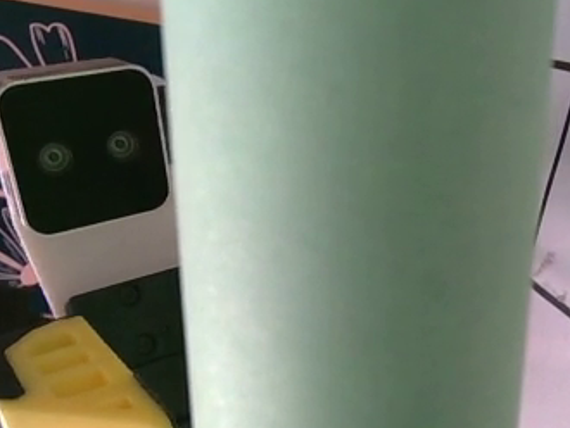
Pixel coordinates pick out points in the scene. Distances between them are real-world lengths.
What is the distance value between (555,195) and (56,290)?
225 millimetres

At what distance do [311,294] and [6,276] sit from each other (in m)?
0.688

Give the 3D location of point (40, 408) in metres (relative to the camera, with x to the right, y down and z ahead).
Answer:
(-0.047, 0.037, 0.131)

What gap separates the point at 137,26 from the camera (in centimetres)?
65.8

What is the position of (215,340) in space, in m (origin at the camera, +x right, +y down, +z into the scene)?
(-0.005, 0.009, 0.048)

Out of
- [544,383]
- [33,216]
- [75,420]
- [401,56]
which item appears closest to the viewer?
[401,56]

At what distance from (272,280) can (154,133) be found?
0.164 m

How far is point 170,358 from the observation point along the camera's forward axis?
19.7 centimetres

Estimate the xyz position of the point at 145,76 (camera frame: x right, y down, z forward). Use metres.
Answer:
(-0.039, -0.038, 0.200)

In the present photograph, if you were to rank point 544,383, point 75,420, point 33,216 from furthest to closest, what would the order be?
1. point 544,383
2. point 33,216
3. point 75,420

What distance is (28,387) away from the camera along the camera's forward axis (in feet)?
0.454

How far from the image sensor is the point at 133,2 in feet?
2.138

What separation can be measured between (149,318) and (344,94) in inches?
6.50

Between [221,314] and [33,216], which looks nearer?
[221,314]

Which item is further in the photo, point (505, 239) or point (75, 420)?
point (75, 420)

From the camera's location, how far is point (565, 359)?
0.953ft

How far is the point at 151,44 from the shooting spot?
664 millimetres

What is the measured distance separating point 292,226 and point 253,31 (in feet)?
0.041

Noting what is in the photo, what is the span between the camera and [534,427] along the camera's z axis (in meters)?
0.306

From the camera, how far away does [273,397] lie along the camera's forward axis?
4.5cm

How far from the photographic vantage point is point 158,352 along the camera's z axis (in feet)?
0.644

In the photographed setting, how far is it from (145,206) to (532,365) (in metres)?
0.206

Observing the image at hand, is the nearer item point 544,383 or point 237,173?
point 237,173
